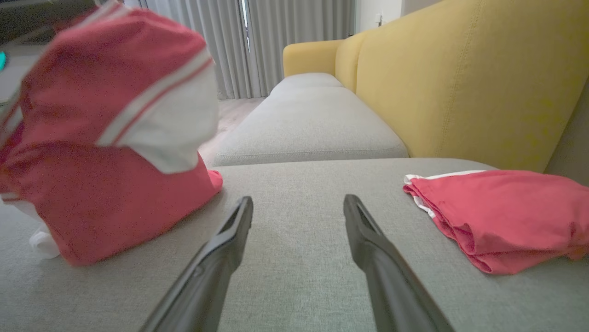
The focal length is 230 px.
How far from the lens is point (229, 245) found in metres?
0.081

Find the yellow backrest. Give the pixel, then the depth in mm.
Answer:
(459, 83), 466 mm

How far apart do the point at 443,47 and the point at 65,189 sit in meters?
0.682

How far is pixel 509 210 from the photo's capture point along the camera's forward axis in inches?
8.87

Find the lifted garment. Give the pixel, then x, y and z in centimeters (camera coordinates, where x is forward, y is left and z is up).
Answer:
(106, 138), at (18.6, 15.9, 3.8)

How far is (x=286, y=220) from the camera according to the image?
273 mm

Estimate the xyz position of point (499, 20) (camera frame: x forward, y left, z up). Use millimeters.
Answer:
(405, -388, 311)

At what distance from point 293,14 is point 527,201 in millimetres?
3708

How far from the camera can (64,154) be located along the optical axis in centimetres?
18.2

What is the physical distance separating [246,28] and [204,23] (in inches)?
24.52

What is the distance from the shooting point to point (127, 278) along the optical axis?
0.215 metres

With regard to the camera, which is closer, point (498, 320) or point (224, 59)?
point (498, 320)

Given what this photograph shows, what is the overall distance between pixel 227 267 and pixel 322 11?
3.833 meters

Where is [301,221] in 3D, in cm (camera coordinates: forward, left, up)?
(27.0, -0.8, -4.4)

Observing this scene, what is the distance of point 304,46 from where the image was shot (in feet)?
8.246

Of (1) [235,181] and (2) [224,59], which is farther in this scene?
(2) [224,59]

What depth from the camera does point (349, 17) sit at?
3.071 meters

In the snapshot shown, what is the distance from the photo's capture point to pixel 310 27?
3.144 metres

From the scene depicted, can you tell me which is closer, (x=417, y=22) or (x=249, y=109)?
(x=417, y=22)
